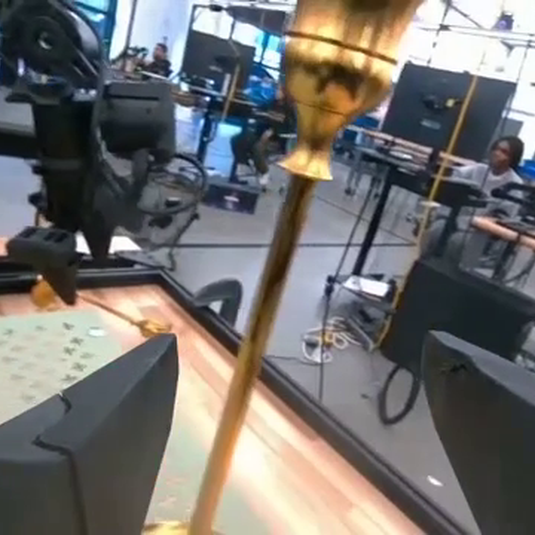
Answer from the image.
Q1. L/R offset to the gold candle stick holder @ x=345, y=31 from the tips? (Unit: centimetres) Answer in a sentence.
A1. To be in line with the gold candle stick holder, the fingertips should slide 0.6 cm to the right.

